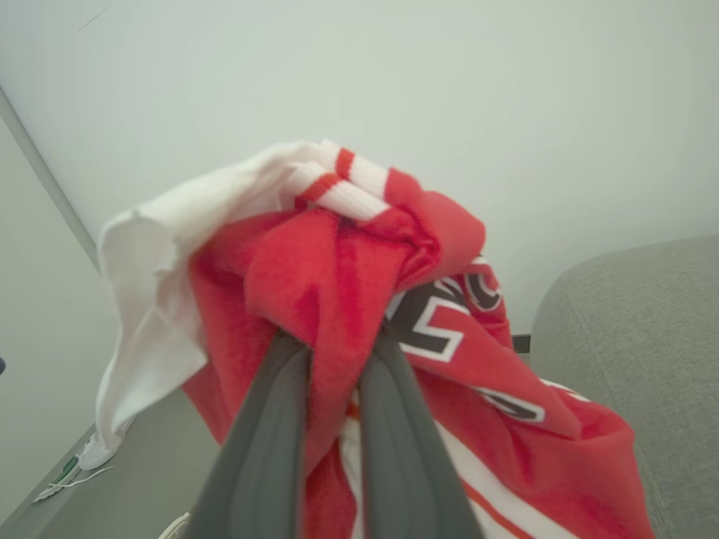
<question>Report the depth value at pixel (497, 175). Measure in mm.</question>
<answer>618 millimeters</answer>
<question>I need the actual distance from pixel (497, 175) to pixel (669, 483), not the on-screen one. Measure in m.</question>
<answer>0.469 meters</answer>
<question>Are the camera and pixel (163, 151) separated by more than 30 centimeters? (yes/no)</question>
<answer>Yes</answer>
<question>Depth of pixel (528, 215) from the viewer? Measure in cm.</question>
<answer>64.3 centimeters</answer>
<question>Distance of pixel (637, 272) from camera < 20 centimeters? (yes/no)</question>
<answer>No</answer>
